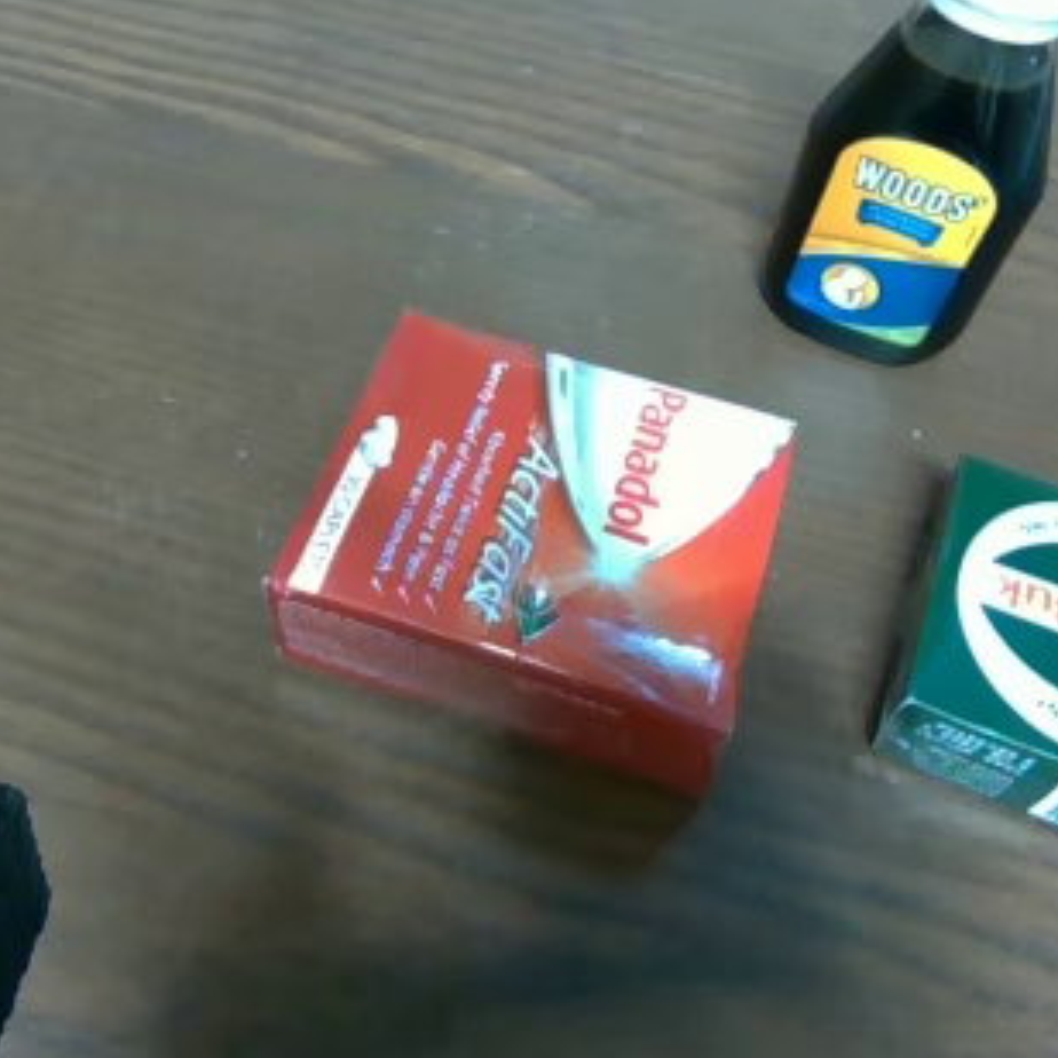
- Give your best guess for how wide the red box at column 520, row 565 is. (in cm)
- about 8.3 centimetres
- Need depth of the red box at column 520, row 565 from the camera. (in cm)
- about 20.4 centimetres
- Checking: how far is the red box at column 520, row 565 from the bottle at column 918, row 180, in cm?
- about 12.0 centimetres
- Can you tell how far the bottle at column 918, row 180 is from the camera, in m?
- about 0.238 metres
